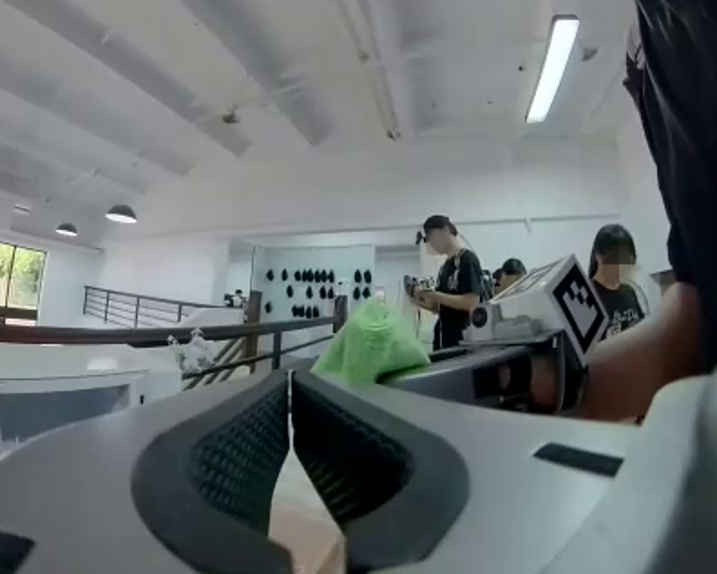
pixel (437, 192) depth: 11.0 feet.
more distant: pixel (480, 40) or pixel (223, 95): Pixel (223, 95).
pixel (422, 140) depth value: 11.1 feet.
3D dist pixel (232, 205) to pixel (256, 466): 14.9 feet.
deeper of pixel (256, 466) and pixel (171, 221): Pixel (171, 221).
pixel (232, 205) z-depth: 12.9 feet.
